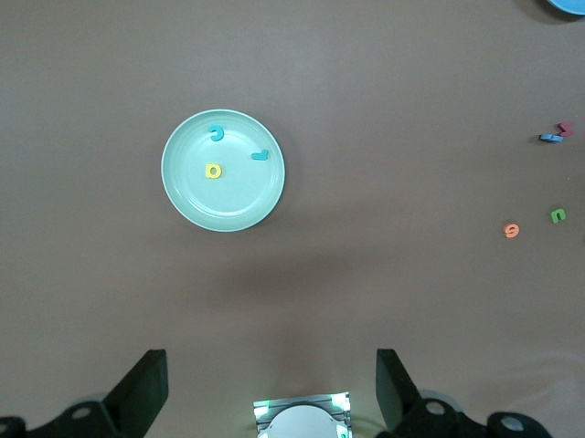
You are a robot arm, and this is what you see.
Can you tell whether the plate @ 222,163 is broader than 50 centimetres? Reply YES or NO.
NO

